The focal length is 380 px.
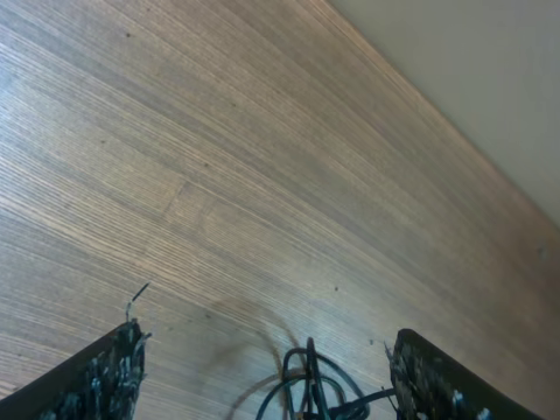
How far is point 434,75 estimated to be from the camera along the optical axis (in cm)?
49.9

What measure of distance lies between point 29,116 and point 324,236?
31.5 cm

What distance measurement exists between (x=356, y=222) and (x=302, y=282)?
104mm

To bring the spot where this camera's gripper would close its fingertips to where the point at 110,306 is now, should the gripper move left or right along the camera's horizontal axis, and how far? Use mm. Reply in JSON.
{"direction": "left", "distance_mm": 150}

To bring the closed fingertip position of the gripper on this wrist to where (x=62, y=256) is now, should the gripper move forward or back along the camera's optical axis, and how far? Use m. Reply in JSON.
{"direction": "forward", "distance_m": 0.224}

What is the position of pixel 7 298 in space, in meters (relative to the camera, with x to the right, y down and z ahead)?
(-0.220, 0.071, 0.299)

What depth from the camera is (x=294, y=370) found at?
423mm

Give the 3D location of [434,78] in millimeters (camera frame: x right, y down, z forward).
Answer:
(206, -175, 505)

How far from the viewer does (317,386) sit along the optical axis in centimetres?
43.3

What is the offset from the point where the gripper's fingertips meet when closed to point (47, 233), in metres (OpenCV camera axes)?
(-0.194, -0.014, 0.219)

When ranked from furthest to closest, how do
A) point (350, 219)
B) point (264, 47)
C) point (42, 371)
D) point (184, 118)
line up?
point (350, 219), point (264, 47), point (184, 118), point (42, 371)

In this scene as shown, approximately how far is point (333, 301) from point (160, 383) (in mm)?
208

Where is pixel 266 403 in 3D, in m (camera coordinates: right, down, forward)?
(-0.014, 0.208, 0.405)

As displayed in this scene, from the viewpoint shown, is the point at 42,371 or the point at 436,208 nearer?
the point at 42,371

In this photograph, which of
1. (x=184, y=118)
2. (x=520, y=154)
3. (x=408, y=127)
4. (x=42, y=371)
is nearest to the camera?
(x=42, y=371)

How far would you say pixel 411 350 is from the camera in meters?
0.086

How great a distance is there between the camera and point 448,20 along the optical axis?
1.379 ft

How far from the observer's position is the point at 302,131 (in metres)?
0.439

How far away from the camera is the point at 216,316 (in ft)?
1.252

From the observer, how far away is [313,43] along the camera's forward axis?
0.450m

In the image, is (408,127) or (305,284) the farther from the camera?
(408,127)

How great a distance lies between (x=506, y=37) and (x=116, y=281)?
47.2cm

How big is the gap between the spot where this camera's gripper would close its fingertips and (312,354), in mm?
366

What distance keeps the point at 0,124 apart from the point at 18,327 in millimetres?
166

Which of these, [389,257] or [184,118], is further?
[389,257]

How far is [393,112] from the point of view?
0.507 meters

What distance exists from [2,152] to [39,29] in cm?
11.0
